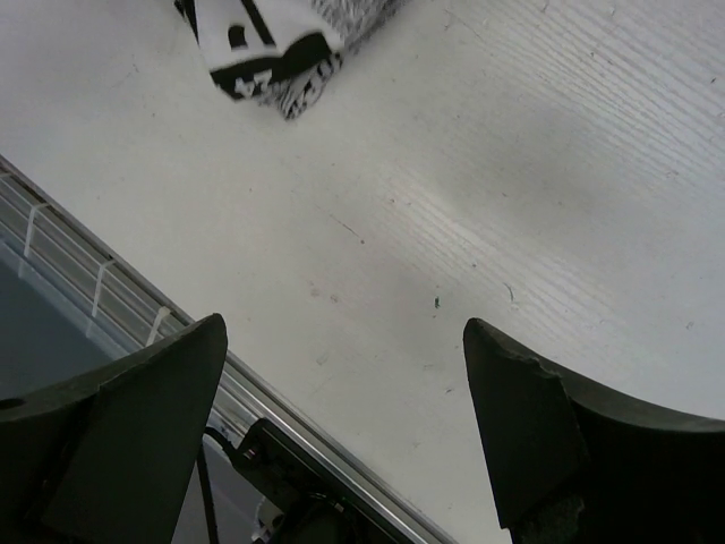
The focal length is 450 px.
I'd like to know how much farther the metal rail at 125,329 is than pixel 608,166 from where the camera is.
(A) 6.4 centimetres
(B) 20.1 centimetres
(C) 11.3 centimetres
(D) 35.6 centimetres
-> (B)
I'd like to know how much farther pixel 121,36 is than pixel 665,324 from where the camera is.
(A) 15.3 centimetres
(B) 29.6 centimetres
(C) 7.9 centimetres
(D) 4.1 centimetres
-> (C)
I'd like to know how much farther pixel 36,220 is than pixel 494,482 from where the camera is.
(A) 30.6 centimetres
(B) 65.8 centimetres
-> (A)
